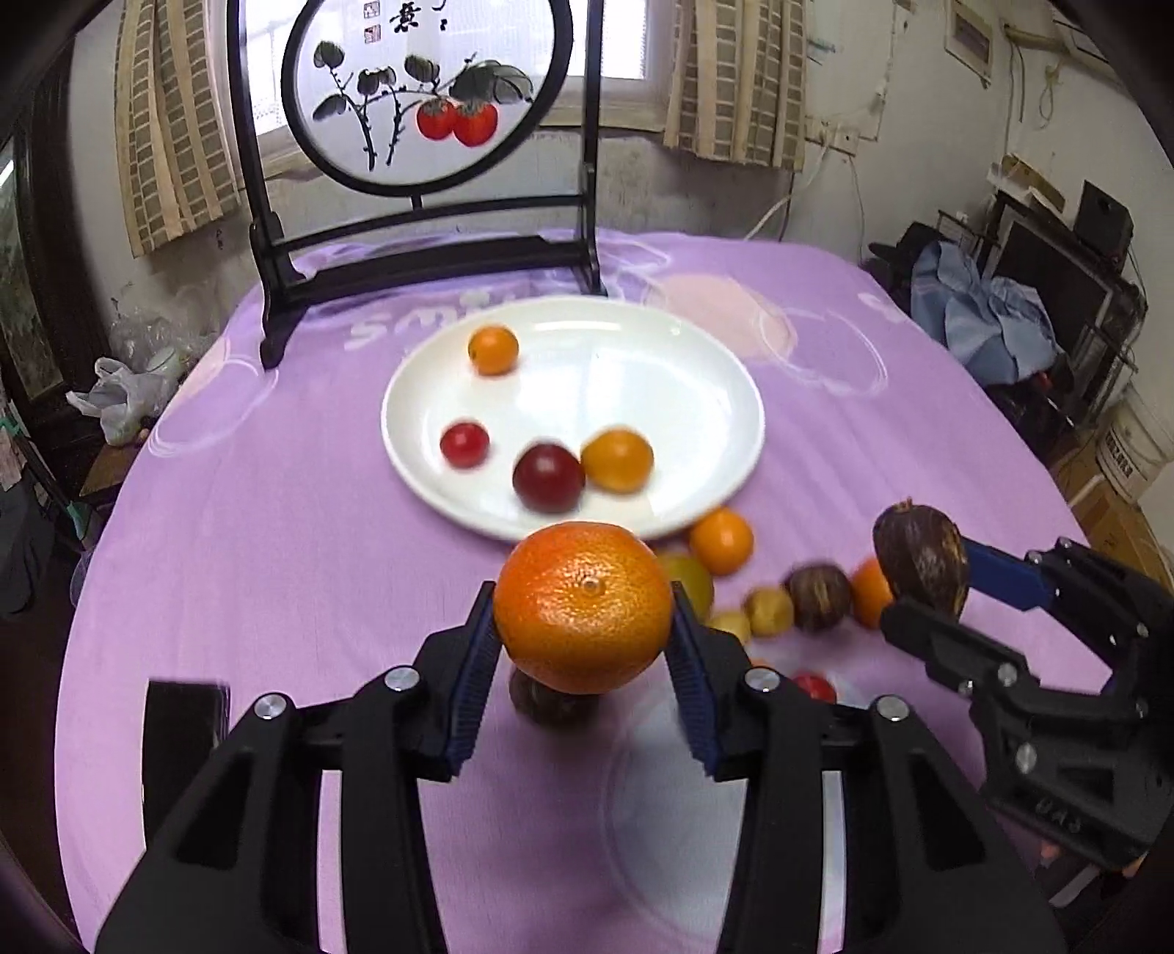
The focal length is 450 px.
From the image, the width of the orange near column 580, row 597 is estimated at 4.2 centimeters.
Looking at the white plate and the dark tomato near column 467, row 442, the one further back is the white plate.
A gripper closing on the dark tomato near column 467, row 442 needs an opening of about 3.0 centimeters.
